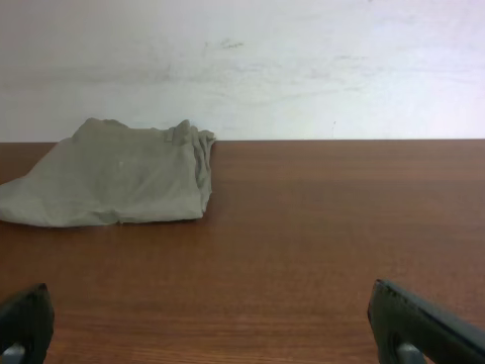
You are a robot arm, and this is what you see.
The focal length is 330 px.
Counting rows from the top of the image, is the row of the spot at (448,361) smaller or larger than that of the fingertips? Larger.
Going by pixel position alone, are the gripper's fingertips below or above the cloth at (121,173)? Below.
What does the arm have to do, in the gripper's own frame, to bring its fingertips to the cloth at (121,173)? Left by 5.1 in / down by 4.7 in / forward by 13.9 in.
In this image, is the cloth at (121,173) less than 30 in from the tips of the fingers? Yep.
